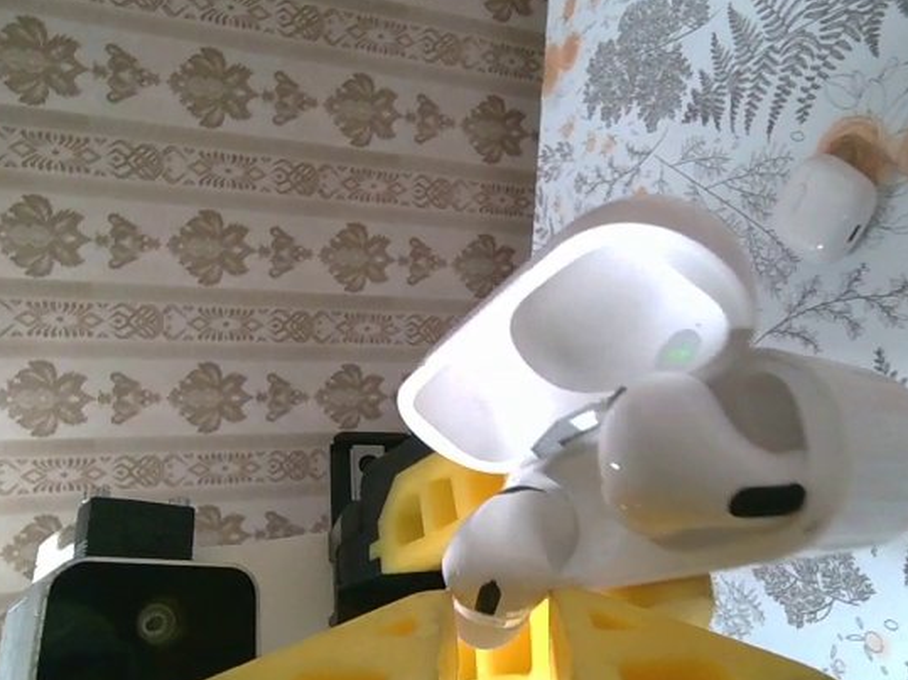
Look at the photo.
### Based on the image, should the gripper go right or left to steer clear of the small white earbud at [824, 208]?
left

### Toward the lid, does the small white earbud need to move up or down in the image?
down

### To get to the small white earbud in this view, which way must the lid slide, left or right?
right

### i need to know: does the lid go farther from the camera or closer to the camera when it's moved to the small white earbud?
farther

